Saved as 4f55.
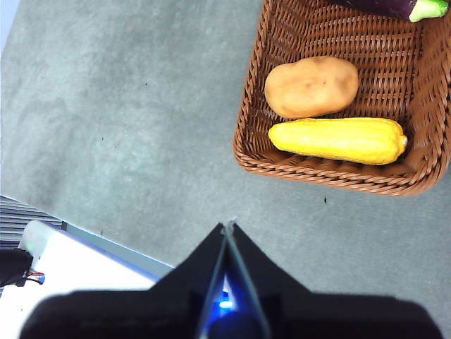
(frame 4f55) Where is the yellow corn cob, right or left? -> Right
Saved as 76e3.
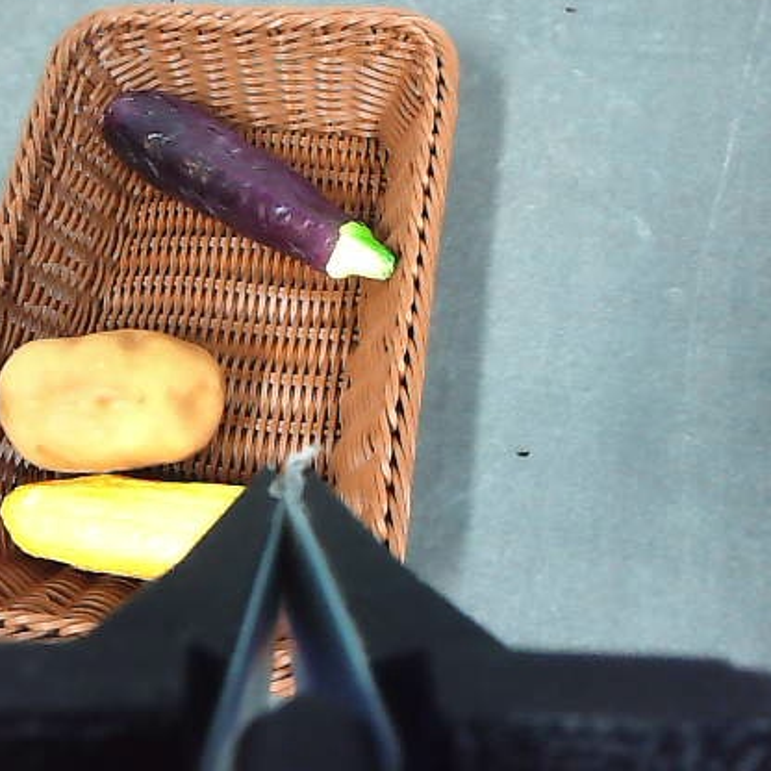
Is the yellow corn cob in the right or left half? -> Left
